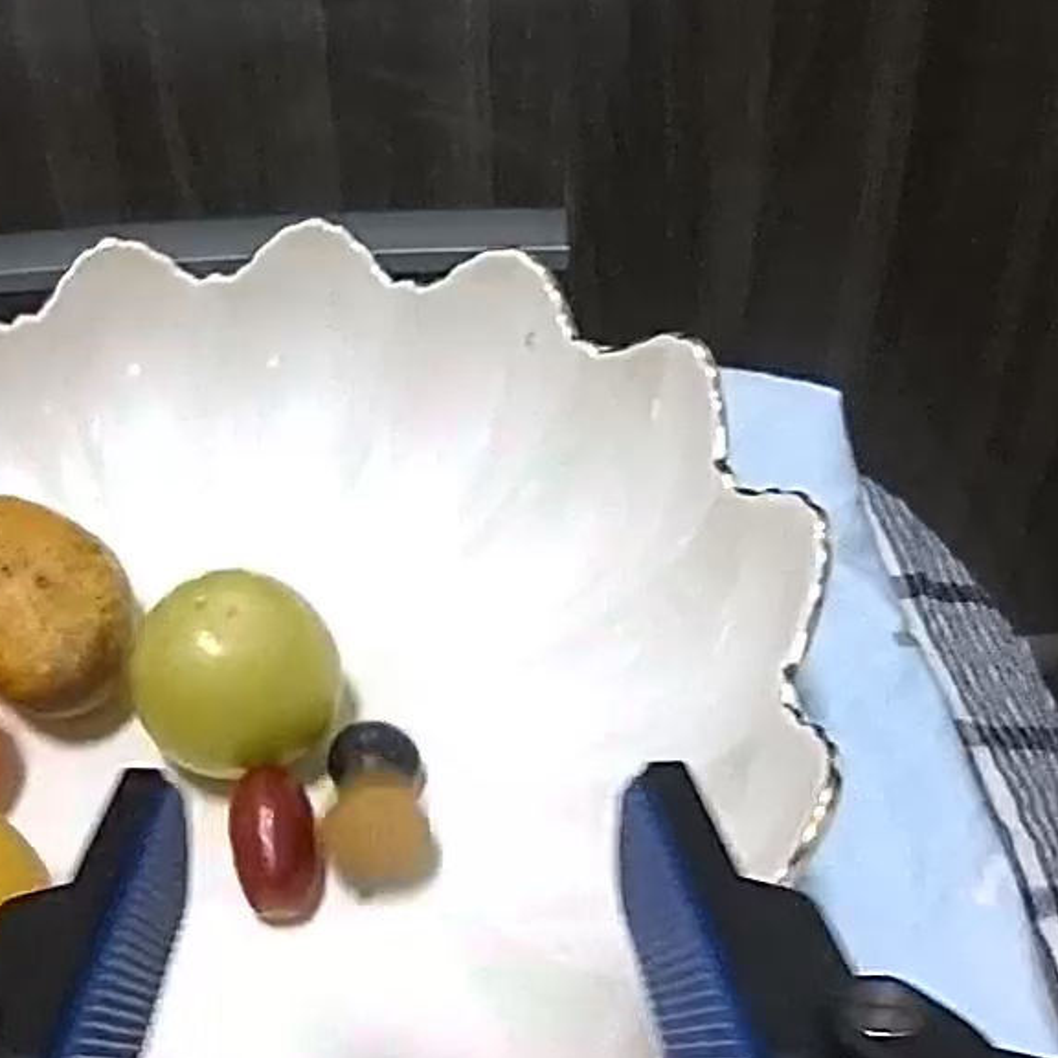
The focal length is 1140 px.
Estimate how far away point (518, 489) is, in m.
0.293
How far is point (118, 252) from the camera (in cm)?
32.6
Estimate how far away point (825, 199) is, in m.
0.548
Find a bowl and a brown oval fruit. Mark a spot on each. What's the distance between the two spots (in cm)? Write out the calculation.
Bowl: pixel (531, 551), depth ~ 28.6 cm
Brown oval fruit: pixel (276, 851), depth ~ 22.6 cm
Gap in the image plane ~ 8.3 cm
Depth gap = 28.6 - 22.6 = 6.0 cm
Straight-line distance = sqrt(gap in the image plane**2 + depth gap**2) = sqrt(8.3**2 + 6.0**2) = 10.2 cm
